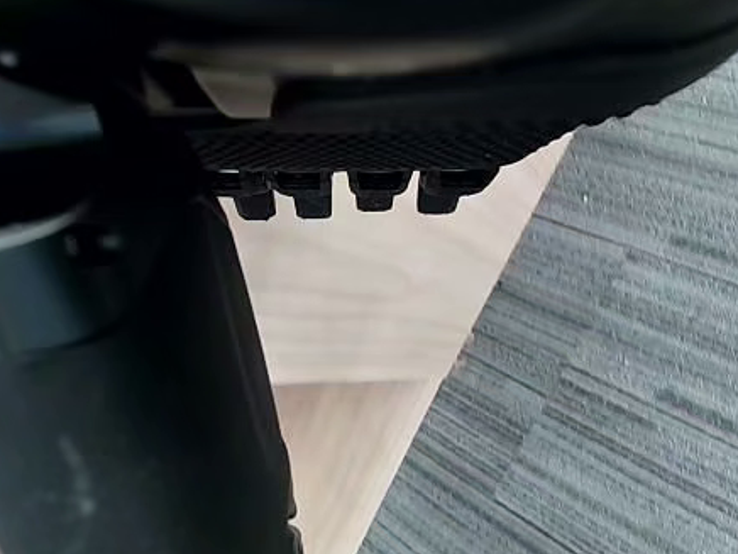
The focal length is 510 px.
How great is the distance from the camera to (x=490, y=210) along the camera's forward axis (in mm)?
501

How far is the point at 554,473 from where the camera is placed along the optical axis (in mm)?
545

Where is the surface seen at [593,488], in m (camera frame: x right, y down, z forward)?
(0.238, 0.225, 0.525)

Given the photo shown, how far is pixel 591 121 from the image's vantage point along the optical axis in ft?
0.235

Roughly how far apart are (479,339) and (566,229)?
0.517ft

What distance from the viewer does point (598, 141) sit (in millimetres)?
584

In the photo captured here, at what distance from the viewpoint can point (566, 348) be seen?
1.846ft

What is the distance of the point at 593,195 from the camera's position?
576 mm

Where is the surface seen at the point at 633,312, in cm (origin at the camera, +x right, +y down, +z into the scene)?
(27.7, 3.8, 53.7)

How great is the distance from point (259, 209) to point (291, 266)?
15.0 cm

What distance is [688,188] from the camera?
53.4 centimetres

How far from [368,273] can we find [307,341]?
0.209 feet

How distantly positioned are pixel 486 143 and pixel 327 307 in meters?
0.258

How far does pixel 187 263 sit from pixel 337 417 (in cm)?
59.4

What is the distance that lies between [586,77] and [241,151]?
4.8 centimetres

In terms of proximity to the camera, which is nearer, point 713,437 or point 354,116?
point 354,116

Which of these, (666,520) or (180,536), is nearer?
(180,536)

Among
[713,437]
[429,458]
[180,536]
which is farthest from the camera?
[429,458]

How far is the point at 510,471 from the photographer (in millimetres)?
569

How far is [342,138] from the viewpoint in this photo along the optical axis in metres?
0.075

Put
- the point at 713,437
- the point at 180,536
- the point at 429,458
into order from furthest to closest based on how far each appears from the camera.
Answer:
the point at 429,458, the point at 713,437, the point at 180,536

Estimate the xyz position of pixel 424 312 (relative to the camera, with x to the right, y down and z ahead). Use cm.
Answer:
(5.0, 3.3, 46.4)
